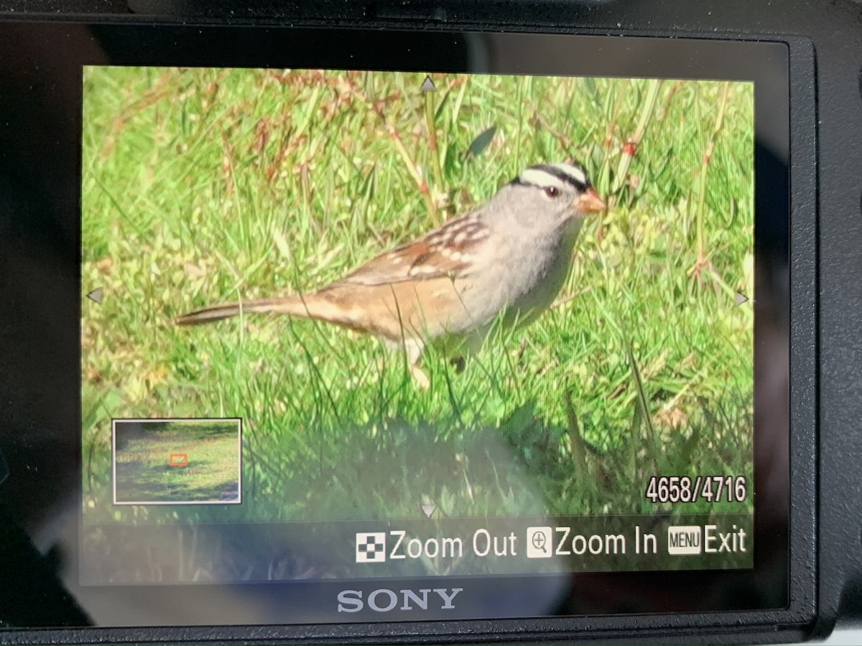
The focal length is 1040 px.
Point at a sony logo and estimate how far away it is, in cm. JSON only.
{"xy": [396, 599], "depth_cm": 9.5}
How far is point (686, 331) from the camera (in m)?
0.095
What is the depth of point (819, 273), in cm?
9.7
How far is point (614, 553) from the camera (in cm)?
9.5
